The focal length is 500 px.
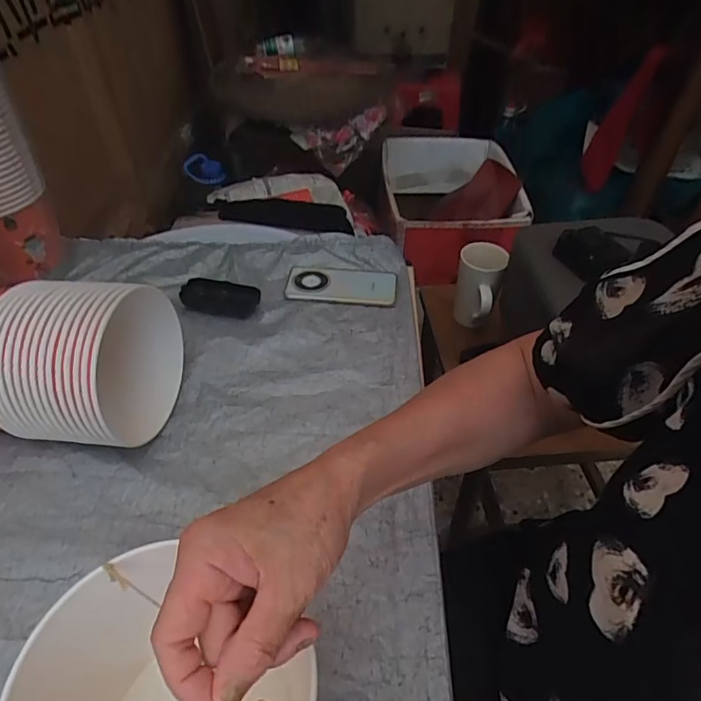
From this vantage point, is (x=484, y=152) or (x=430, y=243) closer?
(x=430, y=243)

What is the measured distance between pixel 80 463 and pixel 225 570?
0.345 m

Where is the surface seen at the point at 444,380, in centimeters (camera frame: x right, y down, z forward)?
(7.3, 2.4, 38.9)

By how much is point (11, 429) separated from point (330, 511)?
0.377 m

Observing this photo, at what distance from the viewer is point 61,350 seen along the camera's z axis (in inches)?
17.90

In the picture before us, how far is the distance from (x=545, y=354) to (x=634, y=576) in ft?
0.546

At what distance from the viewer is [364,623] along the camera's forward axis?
1.377 ft

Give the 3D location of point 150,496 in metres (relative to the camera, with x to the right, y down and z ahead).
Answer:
(-0.197, 0.144, 0.494)

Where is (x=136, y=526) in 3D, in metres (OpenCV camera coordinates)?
(-0.203, 0.167, 0.474)

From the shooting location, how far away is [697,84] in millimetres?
861

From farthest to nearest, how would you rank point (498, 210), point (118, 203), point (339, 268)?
point (498, 210) → point (118, 203) → point (339, 268)

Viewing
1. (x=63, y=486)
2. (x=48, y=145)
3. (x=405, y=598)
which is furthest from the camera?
(x=48, y=145)

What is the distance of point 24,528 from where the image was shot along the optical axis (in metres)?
0.468

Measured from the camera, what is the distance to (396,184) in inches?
68.74

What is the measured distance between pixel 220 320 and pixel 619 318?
50.2 cm

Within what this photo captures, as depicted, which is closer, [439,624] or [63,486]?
[439,624]

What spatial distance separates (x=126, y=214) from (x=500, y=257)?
2.948ft

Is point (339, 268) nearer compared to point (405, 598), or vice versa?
point (405, 598)

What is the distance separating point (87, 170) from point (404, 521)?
103.8 cm

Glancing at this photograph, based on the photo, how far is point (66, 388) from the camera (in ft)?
1.536

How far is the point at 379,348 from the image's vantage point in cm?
65.9

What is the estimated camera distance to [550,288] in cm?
89.6

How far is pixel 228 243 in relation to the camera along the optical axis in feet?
2.712
